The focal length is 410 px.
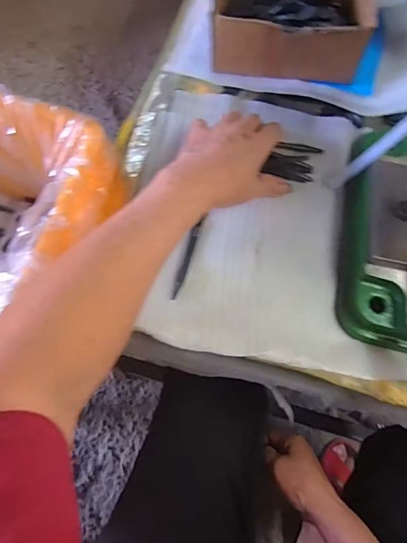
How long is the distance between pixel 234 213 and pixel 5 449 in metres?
0.270

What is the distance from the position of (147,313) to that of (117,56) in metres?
1.050

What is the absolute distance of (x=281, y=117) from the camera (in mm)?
431

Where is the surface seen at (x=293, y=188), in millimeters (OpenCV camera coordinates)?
(88, -82, 397)

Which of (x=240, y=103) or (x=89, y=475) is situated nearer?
(x=240, y=103)

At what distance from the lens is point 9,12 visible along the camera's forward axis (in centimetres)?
114.0

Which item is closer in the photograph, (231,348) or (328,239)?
(231,348)

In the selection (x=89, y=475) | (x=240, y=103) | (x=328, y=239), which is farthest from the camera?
(x=89, y=475)

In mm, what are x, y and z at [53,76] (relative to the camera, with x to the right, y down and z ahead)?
(-409, -531, 1070)

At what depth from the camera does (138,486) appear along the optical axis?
1.487 ft

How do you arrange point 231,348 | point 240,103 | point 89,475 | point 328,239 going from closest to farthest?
1. point 231,348
2. point 328,239
3. point 240,103
4. point 89,475

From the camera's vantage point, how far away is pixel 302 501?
436 mm

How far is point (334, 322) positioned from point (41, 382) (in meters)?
0.243

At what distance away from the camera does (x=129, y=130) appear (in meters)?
0.449

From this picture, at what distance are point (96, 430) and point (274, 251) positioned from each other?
605 millimetres

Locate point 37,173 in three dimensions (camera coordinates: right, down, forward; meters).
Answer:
(-0.174, -0.104, 0.420)

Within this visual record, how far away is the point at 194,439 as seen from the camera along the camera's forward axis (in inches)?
18.48

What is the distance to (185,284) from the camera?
355mm

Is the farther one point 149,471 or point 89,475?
point 89,475

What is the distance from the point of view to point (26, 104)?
0.366 meters

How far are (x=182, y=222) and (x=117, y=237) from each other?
5.4cm

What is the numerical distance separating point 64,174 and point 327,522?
16.11 inches

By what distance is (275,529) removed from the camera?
0.768 meters
